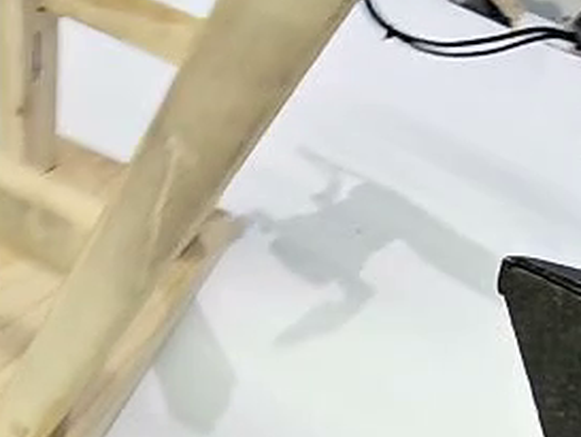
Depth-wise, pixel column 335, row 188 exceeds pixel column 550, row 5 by 69 mm.
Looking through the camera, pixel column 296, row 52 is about 127 mm away.
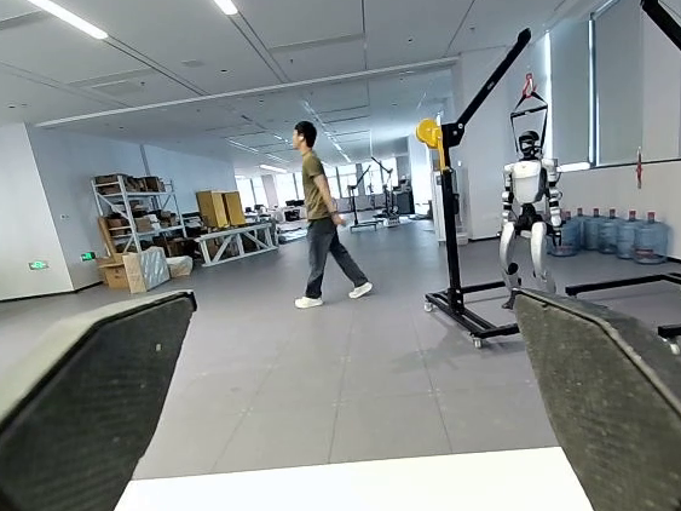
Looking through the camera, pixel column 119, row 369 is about 67 mm away.
